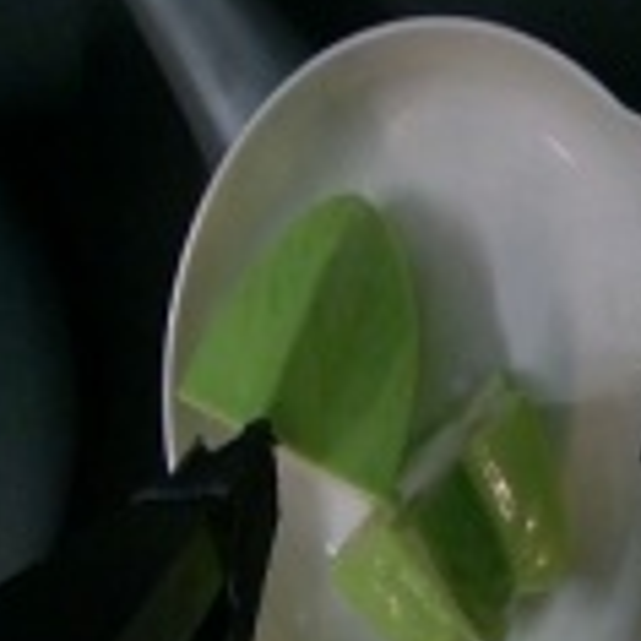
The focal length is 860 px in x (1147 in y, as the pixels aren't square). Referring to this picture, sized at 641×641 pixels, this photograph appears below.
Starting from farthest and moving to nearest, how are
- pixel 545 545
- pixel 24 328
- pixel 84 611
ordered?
1. pixel 24 328
2. pixel 545 545
3. pixel 84 611

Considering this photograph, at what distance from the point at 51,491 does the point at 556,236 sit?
0.434 ft

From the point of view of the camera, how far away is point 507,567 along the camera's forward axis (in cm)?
17.0

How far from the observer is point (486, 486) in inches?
6.65

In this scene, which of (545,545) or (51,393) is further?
(51,393)

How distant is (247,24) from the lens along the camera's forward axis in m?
0.19

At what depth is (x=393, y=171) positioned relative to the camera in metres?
0.19

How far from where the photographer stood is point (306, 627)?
0.636ft

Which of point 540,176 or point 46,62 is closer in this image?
point 540,176

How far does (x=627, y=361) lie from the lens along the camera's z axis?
0.558 feet

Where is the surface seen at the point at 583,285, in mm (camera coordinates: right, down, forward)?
(55, -6, 175)

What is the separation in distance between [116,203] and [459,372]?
0.10 m

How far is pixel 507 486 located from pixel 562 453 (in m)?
0.02

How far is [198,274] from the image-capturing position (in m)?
0.19

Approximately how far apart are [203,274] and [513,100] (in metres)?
0.07

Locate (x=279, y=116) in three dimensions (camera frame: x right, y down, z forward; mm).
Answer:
(-8, -32, 181)

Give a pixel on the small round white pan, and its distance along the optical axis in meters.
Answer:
(431, 393), 0.191 meters

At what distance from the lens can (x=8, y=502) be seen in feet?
0.67
